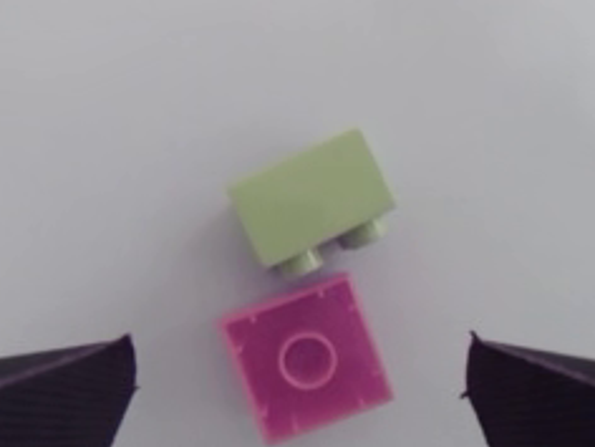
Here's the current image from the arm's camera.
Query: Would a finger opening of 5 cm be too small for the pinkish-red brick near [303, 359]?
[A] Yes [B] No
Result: B
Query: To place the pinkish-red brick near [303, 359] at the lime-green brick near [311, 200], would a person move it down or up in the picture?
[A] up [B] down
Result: A
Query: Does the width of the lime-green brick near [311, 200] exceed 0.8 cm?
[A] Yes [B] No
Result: A
